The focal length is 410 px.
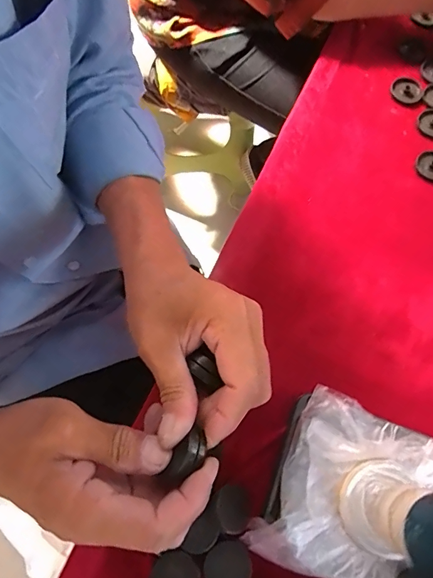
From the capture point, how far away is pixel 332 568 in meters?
0.275

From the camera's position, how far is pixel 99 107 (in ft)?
1.068

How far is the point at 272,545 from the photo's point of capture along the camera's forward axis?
0.283 m

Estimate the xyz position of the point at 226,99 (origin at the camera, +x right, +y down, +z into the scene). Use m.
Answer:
(0.016, -0.320, 0.678)

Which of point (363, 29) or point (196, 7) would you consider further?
point (196, 7)

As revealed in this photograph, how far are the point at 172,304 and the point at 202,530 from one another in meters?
0.173

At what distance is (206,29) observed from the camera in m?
0.604

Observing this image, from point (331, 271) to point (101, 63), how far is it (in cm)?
25.7

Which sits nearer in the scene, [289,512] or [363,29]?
[289,512]

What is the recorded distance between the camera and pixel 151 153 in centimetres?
33.5

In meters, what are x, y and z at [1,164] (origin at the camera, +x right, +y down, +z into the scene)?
(-0.135, -0.079, 0.251)

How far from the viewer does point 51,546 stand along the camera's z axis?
0.711 m

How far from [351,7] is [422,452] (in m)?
0.428

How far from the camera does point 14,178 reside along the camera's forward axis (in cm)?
26.5

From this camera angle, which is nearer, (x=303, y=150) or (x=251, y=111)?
(x=303, y=150)

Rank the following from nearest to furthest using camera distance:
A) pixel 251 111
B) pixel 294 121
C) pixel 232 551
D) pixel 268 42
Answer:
pixel 232 551
pixel 294 121
pixel 268 42
pixel 251 111

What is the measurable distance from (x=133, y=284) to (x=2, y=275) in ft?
0.472

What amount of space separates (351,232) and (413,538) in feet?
0.819

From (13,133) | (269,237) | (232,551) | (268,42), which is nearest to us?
(13,133)

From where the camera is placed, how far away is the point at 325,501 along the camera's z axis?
27.5 cm

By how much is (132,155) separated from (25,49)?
0.129m

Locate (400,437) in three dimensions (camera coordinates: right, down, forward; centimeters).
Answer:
(13.1, 10.6, 29.8)

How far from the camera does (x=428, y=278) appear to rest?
377mm
